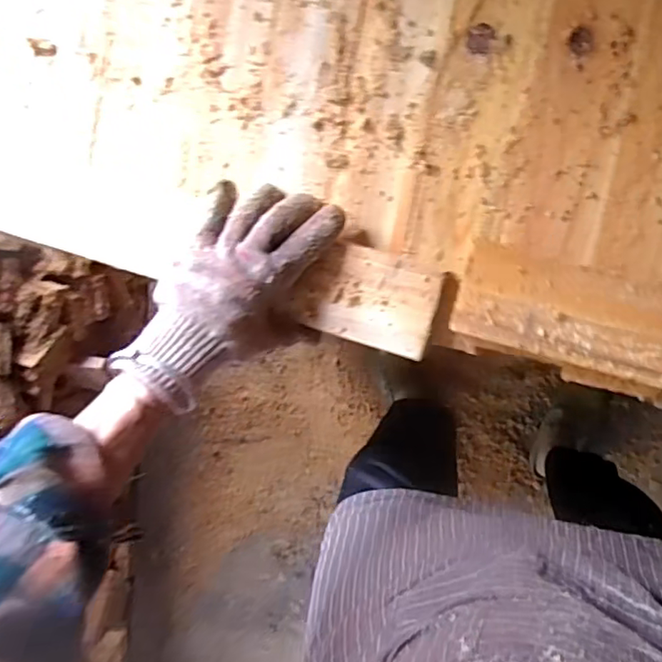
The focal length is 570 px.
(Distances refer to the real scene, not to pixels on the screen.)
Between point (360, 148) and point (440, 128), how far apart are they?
0.067m

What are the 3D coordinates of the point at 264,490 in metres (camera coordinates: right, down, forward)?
(-0.117, 0.329, 1.346)

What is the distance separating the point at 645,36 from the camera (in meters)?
0.349

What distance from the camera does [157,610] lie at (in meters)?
1.449

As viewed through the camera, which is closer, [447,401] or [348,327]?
[348,327]

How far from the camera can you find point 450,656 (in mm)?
373

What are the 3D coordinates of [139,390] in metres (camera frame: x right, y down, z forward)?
(-0.115, 0.033, 0.415)

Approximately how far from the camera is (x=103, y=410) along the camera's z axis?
41.9 centimetres

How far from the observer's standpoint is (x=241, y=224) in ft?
1.481

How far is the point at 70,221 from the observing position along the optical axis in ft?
1.761

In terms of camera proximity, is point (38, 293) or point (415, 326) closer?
point (415, 326)

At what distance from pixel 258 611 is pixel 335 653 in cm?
105.8

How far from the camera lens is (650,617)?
424 mm

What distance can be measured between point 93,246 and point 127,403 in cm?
17.9

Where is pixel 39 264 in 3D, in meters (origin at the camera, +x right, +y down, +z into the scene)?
(-0.396, -0.108, 0.927)

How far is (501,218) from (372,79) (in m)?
0.150

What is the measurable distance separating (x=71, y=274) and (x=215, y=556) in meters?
0.772

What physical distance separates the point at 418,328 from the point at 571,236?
0.137m

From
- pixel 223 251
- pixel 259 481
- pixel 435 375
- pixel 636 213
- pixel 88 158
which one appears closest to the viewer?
pixel 636 213

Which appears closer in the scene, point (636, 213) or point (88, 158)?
point (636, 213)

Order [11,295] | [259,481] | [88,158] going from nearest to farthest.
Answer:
[88,158] → [11,295] → [259,481]

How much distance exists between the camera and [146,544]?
1409 millimetres

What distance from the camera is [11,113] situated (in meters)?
0.554
